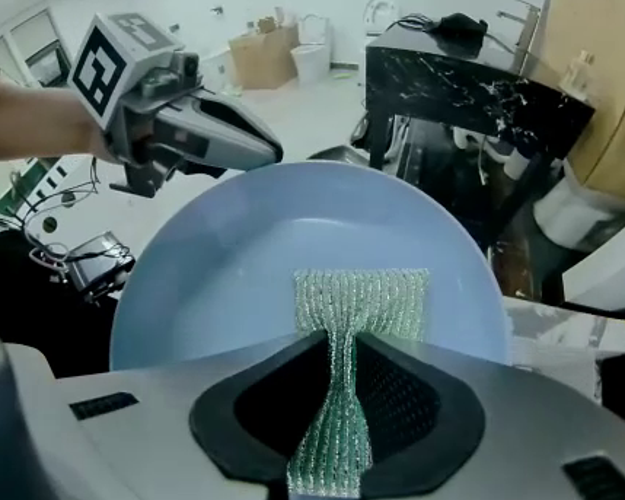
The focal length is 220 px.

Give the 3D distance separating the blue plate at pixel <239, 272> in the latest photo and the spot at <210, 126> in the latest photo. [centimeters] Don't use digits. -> Twelve centimetres
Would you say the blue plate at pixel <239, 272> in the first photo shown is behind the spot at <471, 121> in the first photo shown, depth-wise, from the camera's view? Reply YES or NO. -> NO
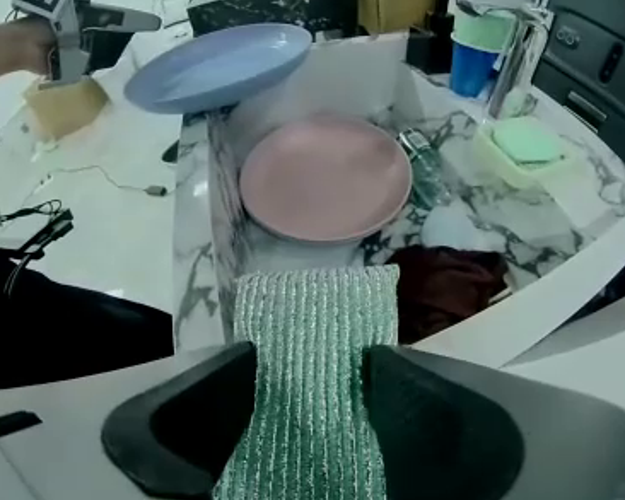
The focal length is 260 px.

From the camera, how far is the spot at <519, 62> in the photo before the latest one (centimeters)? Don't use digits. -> Twenty-seven centimetres
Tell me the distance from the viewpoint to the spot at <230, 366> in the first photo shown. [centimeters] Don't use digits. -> Eight centimetres
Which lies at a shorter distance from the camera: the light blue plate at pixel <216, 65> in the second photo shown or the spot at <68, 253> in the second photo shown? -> The light blue plate at pixel <216, 65> in the second photo shown
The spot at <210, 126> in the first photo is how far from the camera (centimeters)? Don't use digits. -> Fifteen centimetres
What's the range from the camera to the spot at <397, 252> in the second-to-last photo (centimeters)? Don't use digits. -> Sixteen centimetres
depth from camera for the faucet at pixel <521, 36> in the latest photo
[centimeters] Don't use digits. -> Eighteen centimetres
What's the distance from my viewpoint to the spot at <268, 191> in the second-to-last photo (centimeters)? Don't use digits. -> Nineteen centimetres
